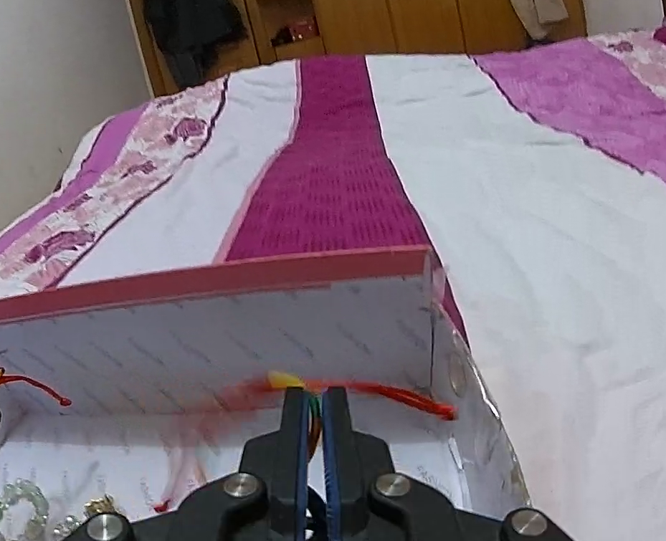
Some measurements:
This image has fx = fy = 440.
Input: Quick one: point x=303, y=87 or point x=32, y=228, which is farther out from the camera?
Output: Point x=303, y=87
Input: Quick one: point x=84, y=144 or point x=558, y=385, which is farther out from the camera?
Output: Point x=84, y=144
Input: Quick one: point x=603, y=6 or point x=535, y=69, which is farther out from the camera?
Output: Point x=603, y=6
Input: Looking at this photo, what's the depth of point x=421, y=125 (m)? Roughly is fine.
Output: 0.73 m
